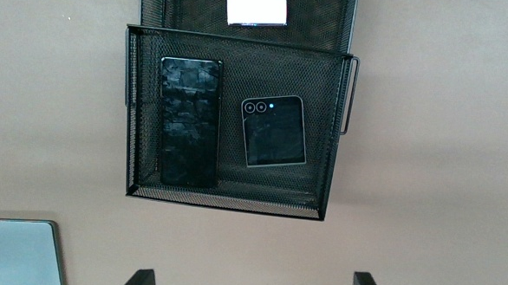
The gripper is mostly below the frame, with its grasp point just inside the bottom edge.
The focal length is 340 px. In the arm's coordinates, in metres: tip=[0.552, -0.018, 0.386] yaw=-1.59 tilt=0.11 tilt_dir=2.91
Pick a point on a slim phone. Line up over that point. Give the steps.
Slim phone: at (192, 80)
Going straight down, the gripper lands at: (273, 161)
Gap right in the image ≈ -0.092 m
Gap up in the image ≈ 0.096 m
Image right, in the arm's axes = (cos(yaw), sin(yaw)) = (cos(-1.59), sin(-1.59)) = (-0.019, -1.000)
Image up, in the arm's axes = (-sin(yaw), cos(yaw)) = (1.000, -0.019)
Move = gap right × image right + gap up × image up = -0.092 × (-0.019, -1.000) + 0.096 × (1.000, -0.019) = (0.098, 0.090) m
New position = tip + move = (0.552, -0.018) + (0.098, 0.090) = (0.650, 0.072) m
Distance to move = √(0.098² + 0.090²) = 0.133 m
Lined up to begin with (within 0.02 m)? 0.133 ≥ 0.02, so no
